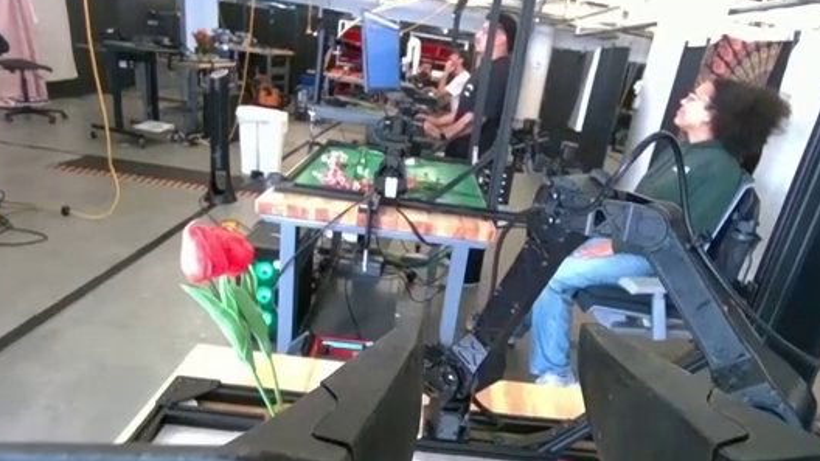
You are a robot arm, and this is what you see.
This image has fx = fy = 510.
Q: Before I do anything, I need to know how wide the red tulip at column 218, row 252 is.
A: 5.8 centimetres
